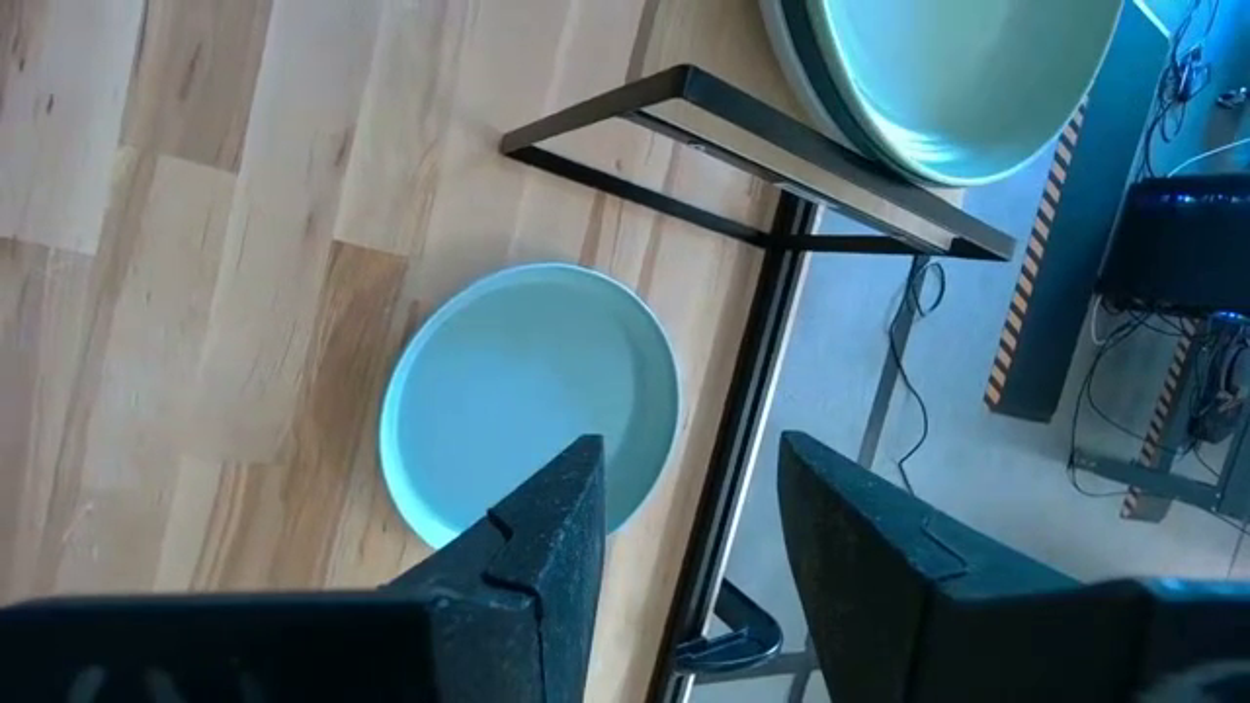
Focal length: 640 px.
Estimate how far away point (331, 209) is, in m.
0.312
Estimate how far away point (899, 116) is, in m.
0.256
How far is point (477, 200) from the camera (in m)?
0.348
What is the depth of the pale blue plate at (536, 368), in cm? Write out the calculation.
Physical span ≈ 18.3 cm
Opposite edges: (381, 416), (678, 387)
Apparent span = √((678 − 381)² + (416 − 387)²) = 298 px
Distance = focal length × physical span / apparent span = 640 × 18.3 / 298 = 39.3 cm
